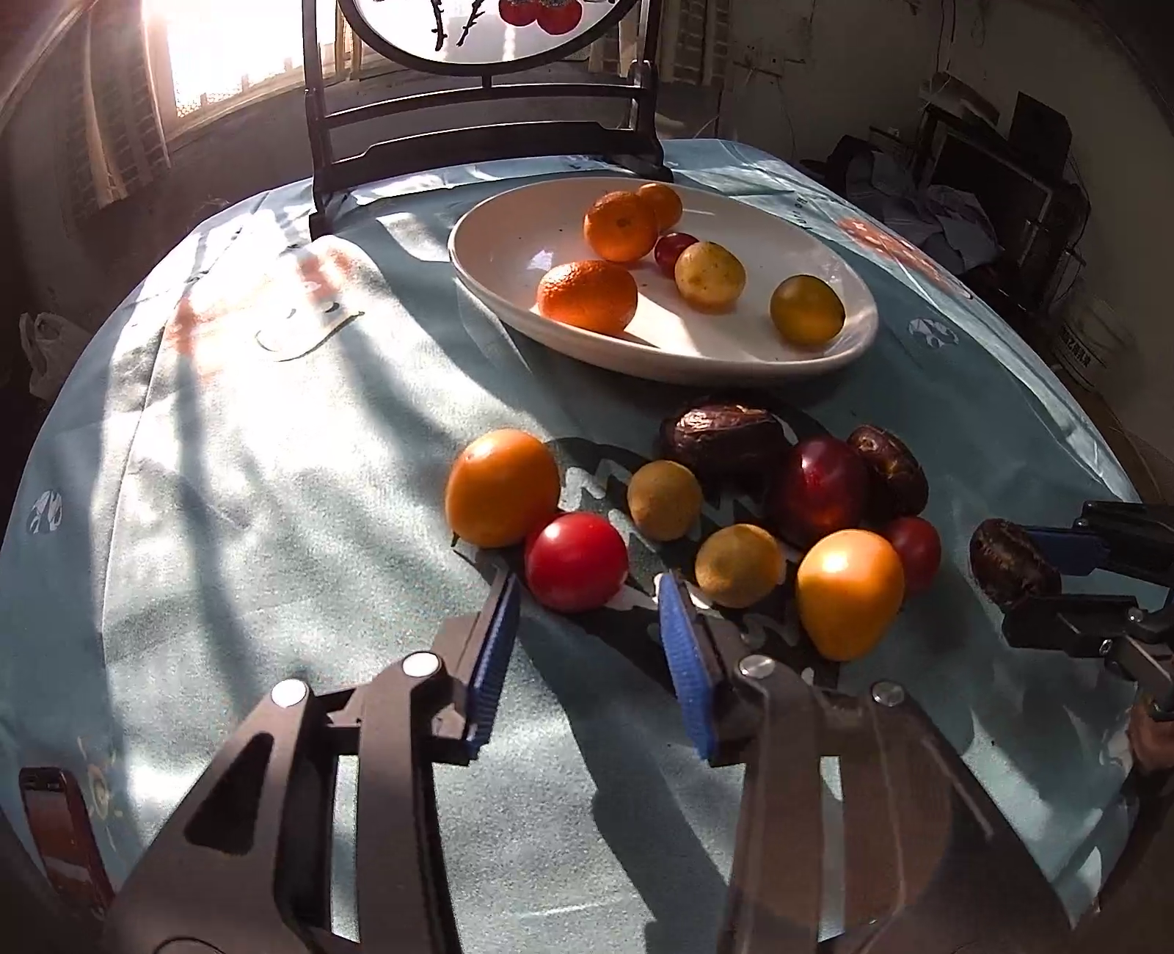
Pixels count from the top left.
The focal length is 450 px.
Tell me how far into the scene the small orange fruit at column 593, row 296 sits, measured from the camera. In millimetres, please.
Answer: 180
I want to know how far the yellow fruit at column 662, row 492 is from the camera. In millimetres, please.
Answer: 144
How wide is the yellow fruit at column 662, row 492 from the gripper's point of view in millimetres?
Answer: 25
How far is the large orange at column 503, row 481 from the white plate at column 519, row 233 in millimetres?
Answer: 218
